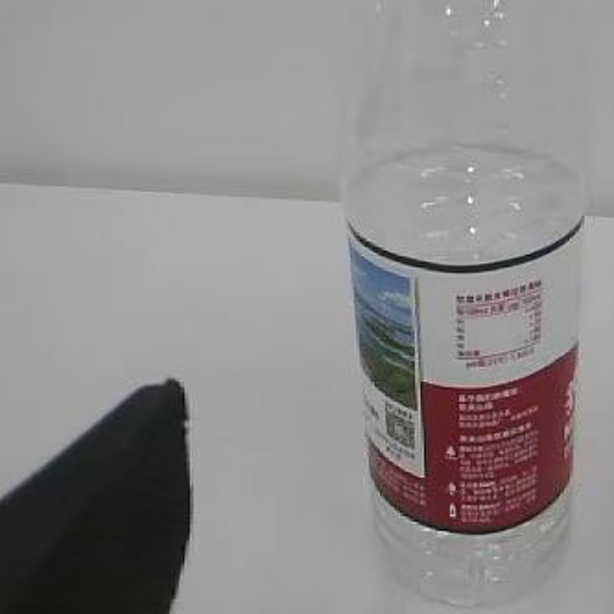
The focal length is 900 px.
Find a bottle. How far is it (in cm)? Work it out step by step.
Pixel: (463, 153)
Endpoints: (347, 211), (583, 211)
Size in the image = 583 - 347 = 236 px
Actual size ≈ 5.8 cm
Distance from the camera = focal length × actual size / size in the image = 900 × 5.8 / 236 = 22.1 cm
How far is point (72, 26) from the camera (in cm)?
47.9
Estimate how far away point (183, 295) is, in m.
0.43
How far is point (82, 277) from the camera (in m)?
0.44
